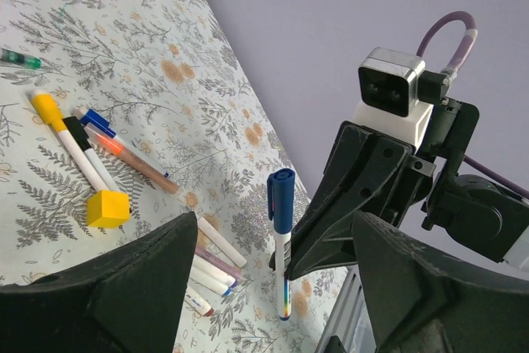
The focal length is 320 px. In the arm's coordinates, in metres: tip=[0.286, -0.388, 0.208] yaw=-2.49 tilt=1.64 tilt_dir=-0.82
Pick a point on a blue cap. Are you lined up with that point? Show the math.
Blue cap: pixel (281, 179)
Going straight down, the gripper lands at: (65, 321)
Gap right in the image ≈ -0.001 m
Gap up in the image ≈ 0.023 m
Image right, in the arm's axes = (cos(yaw), sin(yaw)) = (cos(-2.49), sin(-2.49)) = (-0.795, -0.606)
Image up, in the arm's axes = (-sin(yaw), cos(yaw)) = (0.606, -0.795)
Move = gap right × image right + gap up × image up = -0.001 × (-0.795, -0.606) + 0.023 × (0.606, -0.795) = (0.015, -0.018) m
Goal = tip + move = (0.286, -0.388) + (0.015, -0.018) = (0.301, -0.406) m
Length of the move = √(0.015² + (-0.018)²) = 0.023 m
Lined up (within 0.02 m)? 0.023 ≥ 0.02, so no
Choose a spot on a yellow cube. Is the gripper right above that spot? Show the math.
Yellow cube: pixel (108, 202)
Going straight down, the gripper lands at: (65, 321)
Gap right in the image ≈ -0.022 m (as if seen from straight overhead; perspective puts the point's pixel right of the landing spot)
Gap up in the image ≈ 0.088 m
Image right, in the arm's axes = (cos(yaw), sin(yaw)) = (cos(-2.49), sin(-2.49)) = (-0.795, -0.606)
Image up, in the arm's axes = (-sin(yaw), cos(yaw)) = (0.606, -0.795)
Move = gap right × image right + gap up × image up = -0.022 × (-0.795, -0.606) + 0.088 × (0.606, -0.795) = (0.071, -0.057) m
Goal = tip + move = (0.286, -0.388) + (0.071, -0.057) = (0.357, -0.445) m
Length of the move = √(0.071² + (-0.057)²) = 0.091 m
Lined up (within 0.02 m)? 0.091 ≥ 0.02, so no
